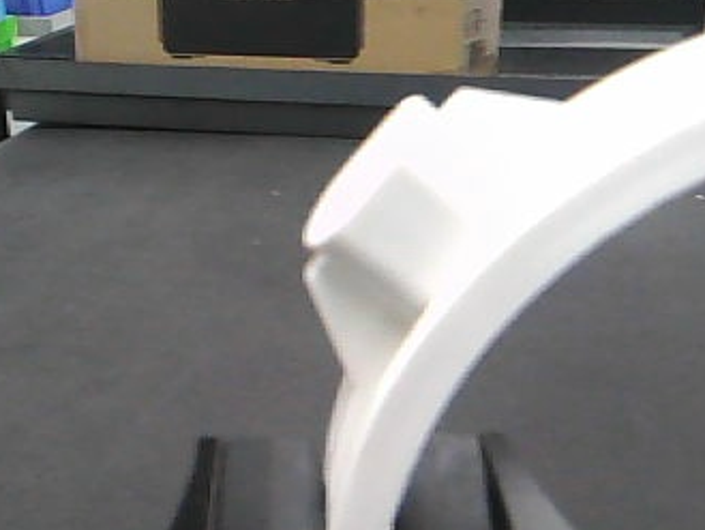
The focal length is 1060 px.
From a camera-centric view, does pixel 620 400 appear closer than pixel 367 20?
Yes

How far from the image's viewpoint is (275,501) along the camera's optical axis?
9.8cm

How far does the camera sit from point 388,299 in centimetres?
9.4

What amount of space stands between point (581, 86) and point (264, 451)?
3.191 feet

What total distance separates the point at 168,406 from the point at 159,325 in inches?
4.45

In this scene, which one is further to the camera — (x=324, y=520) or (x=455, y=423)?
(x=455, y=423)

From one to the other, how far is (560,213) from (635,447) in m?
0.552

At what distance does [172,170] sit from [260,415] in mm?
474

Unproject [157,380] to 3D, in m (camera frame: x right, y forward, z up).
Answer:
(-0.128, 0.701, -0.076)

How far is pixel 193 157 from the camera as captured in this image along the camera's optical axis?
43.33 inches

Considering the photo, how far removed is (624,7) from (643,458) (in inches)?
45.44

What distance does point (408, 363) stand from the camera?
3.47 inches

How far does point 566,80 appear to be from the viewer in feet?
3.379

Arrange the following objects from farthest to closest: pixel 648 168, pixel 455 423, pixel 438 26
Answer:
pixel 438 26 > pixel 455 423 > pixel 648 168

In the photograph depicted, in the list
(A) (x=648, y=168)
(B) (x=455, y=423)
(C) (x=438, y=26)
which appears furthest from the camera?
(C) (x=438, y=26)

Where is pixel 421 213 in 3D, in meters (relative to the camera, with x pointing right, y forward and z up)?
(0.006, 0.091, 0.004)

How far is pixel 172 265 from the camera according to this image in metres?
0.867

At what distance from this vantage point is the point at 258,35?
111.9 cm

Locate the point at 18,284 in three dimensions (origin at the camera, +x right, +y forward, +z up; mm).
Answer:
(-267, 849, -15)

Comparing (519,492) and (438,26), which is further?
(438,26)

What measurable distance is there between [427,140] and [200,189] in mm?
937

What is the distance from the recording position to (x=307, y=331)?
75.1 centimetres

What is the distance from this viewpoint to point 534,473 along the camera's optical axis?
59.3 cm
